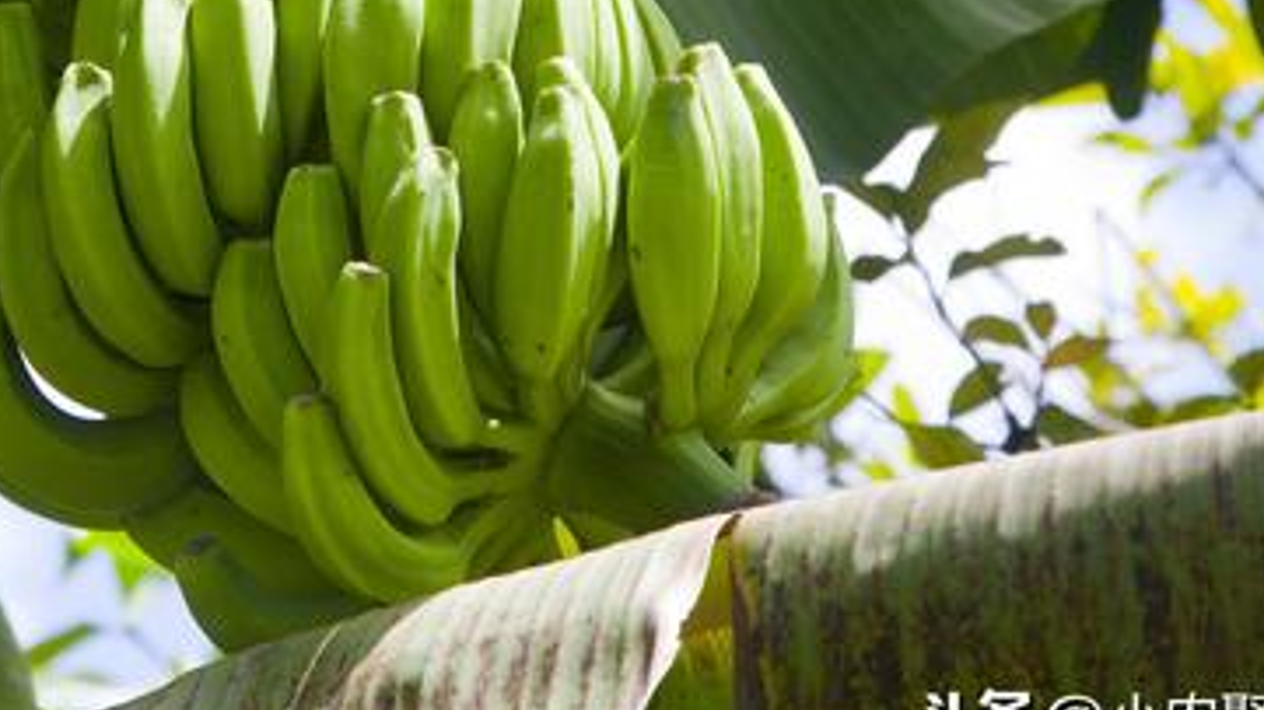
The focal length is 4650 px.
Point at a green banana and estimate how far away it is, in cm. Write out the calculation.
Position in the image: (733, 211)
Opposite edges: (712, 43), (726, 396)
Span in the image = sqrt((726 - 712)**2 + (396 - 43)**2) = 353 px
True span ~ 15.7 cm
Depth = focal length * true span / span in the image = 4650 * 15.7 / 353 = 206.8 cm
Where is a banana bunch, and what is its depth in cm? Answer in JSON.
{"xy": [222, 71], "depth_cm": 209.7}
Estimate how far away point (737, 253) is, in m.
2.050
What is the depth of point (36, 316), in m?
2.102
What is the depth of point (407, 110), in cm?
203.7
